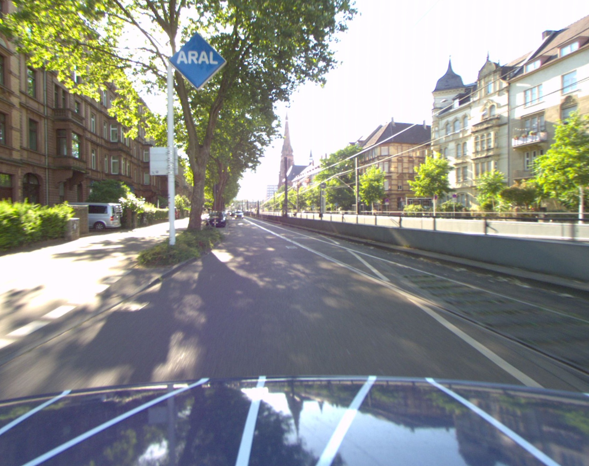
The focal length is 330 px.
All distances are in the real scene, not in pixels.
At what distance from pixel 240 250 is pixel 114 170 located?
31546mm

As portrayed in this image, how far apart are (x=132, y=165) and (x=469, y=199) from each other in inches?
1884

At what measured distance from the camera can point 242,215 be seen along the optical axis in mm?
61052

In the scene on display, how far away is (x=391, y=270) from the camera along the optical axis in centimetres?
905

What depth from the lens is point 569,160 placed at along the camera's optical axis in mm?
24958

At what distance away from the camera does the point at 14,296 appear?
232 inches

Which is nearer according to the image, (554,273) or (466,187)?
(554,273)

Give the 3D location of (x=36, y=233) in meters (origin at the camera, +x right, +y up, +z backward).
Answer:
(-10.06, -0.02, -11.66)

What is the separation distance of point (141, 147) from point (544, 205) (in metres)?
52.5

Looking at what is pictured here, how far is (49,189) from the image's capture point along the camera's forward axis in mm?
22477

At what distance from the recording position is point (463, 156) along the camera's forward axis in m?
47.8

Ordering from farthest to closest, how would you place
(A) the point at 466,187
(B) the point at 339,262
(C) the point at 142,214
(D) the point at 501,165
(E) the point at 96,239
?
(A) the point at 466,187, (D) the point at 501,165, (C) the point at 142,214, (E) the point at 96,239, (B) the point at 339,262

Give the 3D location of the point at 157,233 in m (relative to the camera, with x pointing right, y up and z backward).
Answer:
(-9.37, 0.02, -21.17)

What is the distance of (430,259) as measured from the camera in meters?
9.98

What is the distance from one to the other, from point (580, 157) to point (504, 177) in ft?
64.5

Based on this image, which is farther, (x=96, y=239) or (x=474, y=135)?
(x=474, y=135)

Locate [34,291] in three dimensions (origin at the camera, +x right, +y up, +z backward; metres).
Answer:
(-5.37, -1.19, -6.25)

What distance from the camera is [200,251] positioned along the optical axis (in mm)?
11844

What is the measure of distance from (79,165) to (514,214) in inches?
1551

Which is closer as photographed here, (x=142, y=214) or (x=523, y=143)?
(x=142, y=214)

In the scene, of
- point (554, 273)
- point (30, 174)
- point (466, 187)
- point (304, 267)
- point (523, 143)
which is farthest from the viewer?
point (466, 187)

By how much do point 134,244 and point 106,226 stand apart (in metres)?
8.61

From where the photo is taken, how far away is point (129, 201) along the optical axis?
24435mm
